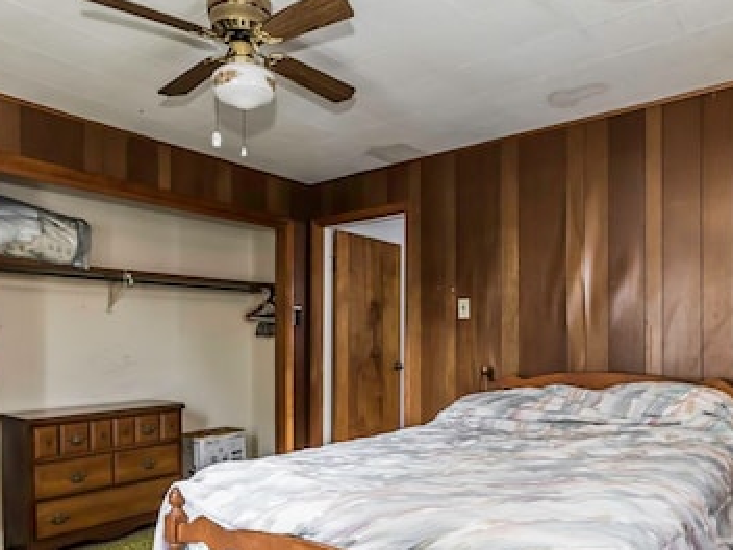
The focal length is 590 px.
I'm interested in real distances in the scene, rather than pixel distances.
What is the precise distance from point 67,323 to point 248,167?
1565 mm

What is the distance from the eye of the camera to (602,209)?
10.5 ft

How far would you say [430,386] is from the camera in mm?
3895

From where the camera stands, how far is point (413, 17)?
2396mm

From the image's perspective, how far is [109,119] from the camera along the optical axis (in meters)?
3.61

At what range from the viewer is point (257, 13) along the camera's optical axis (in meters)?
2.17

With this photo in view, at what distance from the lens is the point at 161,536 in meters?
1.88

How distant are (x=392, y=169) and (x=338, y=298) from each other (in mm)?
1131

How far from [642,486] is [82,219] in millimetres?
3726

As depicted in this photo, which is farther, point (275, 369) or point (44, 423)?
point (275, 369)

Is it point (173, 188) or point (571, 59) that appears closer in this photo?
point (571, 59)

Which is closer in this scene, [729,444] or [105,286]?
[729,444]

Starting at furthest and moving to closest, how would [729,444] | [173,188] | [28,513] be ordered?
[173,188] > [28,513] > [729,444]

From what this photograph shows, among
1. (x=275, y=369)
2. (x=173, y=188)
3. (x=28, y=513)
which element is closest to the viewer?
(x=28, y=513)

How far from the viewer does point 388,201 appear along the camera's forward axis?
14.1 ft

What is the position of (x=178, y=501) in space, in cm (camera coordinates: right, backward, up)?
(-58, -188, -72)

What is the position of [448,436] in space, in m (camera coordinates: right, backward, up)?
(0.39, -2.67, -0.76)

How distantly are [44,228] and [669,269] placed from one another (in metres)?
3.58

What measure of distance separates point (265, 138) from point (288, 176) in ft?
2.66

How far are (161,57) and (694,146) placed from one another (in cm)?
256

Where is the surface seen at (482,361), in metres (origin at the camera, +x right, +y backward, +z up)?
(0.75, -3.64, -0.56)

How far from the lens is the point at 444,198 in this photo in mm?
3962

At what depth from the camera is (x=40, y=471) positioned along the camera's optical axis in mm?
3329
